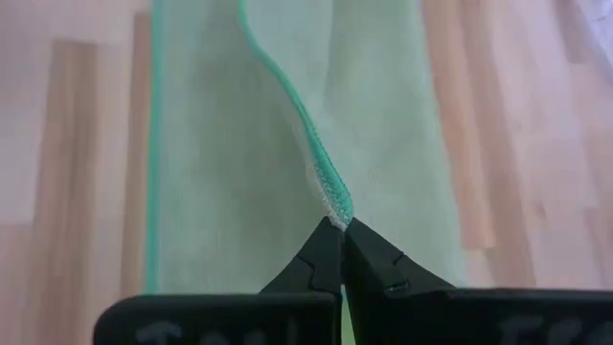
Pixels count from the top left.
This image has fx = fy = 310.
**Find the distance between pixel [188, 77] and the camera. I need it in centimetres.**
about 20.0 centimetres

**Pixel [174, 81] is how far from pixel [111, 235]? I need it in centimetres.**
about 9.9 centimetres

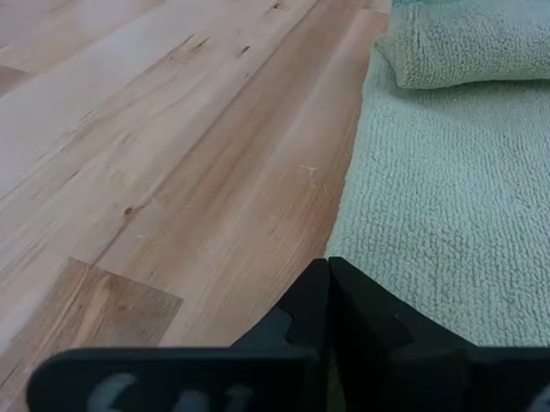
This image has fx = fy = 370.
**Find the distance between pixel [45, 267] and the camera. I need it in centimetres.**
about 11.7 centimetres

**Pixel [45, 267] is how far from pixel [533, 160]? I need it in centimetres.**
about 18.8 centimetres

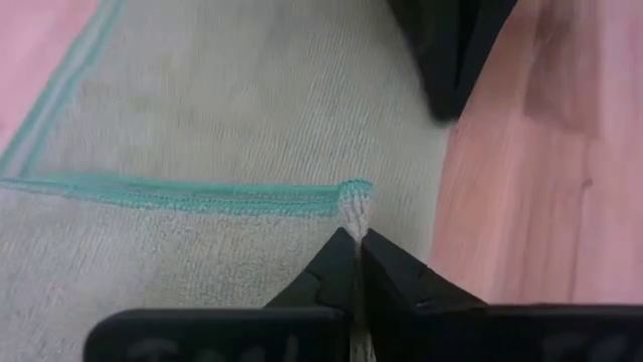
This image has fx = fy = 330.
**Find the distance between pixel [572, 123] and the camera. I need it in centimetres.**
about 16.1 centimetres

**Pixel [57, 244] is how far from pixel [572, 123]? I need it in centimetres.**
about 24.9 centimetres

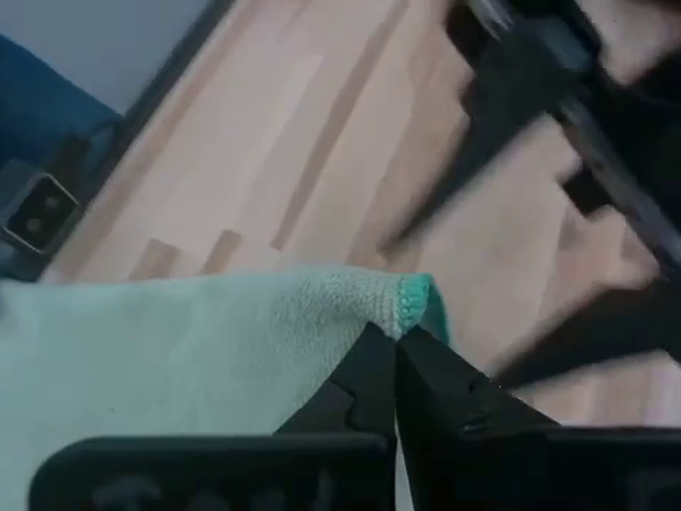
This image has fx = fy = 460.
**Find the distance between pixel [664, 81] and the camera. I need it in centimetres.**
about 14.0 centimetres

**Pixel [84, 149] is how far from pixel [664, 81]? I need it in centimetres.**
about 32.6 centimetres

